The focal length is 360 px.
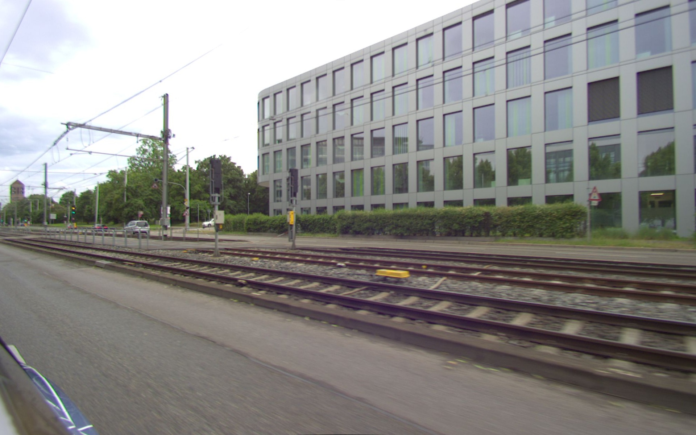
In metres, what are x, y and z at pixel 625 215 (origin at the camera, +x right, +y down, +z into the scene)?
(17.20, -0.07, 21.97)

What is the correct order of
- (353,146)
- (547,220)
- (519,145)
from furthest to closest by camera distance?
(353,146) > (519,145) > (547,220)

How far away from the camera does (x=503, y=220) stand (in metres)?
21.3

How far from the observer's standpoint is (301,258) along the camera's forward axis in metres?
14.2

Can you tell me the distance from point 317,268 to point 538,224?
585 inches

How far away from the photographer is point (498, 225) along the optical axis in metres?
21.7

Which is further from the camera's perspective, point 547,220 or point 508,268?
point 547,220

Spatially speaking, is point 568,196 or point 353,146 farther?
point 353,146

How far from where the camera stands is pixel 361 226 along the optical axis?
26920 millimetres

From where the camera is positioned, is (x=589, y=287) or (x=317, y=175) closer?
(x=589, y=287)

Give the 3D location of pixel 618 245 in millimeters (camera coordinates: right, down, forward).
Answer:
(12720, 1300, 16686)

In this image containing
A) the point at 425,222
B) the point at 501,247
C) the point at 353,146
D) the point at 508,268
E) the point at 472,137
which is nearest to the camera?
the point at 508,268

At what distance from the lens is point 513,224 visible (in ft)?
69.0

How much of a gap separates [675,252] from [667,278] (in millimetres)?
9046

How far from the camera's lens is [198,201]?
236ft

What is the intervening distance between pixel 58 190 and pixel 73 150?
1960 inches

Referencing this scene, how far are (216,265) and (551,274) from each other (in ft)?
31.3

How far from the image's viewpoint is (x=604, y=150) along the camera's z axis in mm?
22925

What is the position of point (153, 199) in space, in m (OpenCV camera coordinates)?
(-36.47, -3.06, 69.95)

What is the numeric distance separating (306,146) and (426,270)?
33005mm

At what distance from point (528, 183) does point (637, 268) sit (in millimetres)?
16931

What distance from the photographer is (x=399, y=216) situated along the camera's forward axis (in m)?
24.5

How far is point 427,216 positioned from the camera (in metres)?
23.0
